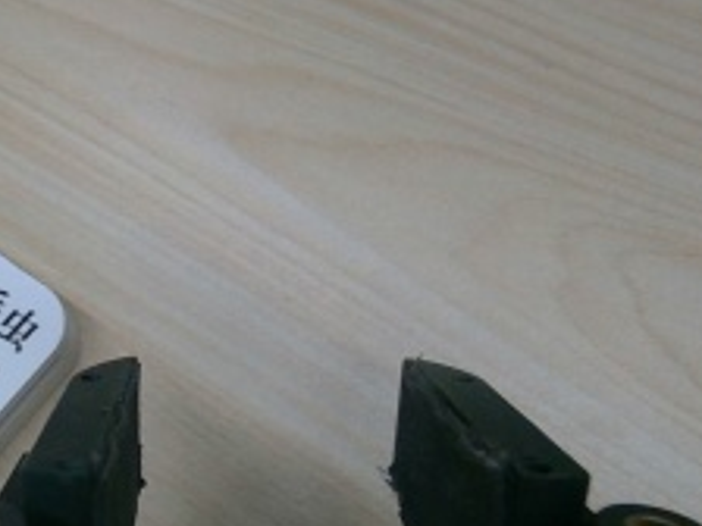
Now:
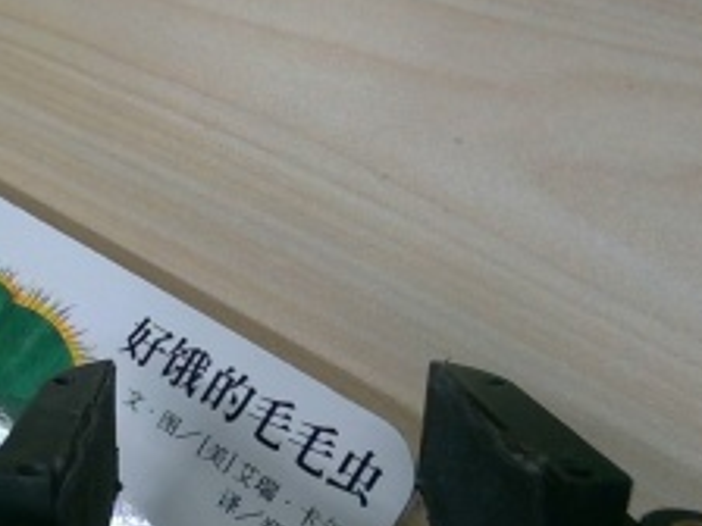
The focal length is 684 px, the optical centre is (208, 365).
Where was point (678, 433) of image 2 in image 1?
[310, 316]
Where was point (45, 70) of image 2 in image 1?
out of view
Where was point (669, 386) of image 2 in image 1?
[308, 279]
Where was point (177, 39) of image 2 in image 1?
out of view
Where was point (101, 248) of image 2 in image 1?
out of view
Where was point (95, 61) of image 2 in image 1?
out of view
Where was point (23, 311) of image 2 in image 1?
out of view
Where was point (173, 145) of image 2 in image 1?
out of view
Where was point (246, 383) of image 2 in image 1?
out of view
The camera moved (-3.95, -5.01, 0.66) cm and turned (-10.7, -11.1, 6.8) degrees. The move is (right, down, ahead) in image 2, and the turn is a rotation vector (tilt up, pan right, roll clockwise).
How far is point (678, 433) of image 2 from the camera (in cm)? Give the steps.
In image 1: (310, 316)
Lens distortion: small
Without the rotation = (310, 316) rotated by (10.7, 11.1, -6.8) degrees = (442, 157)
Disparity in y = 157 - 433 = -276 px
Pixels from centre = 157 - 365 = -208 px
Depth = (focal length * move down - pixels from centre * move ahead) / disparity = (684 * (-5.01) - (-208) * 0.66) / (-276) = (-3426.84 - (-137.28)) / (-276) = -3289.56 / (-276) = 11.9 cm
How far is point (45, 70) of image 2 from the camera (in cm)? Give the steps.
In image 1: out of view, so can't triangulate
Depth by eye ~ 17.6 cm
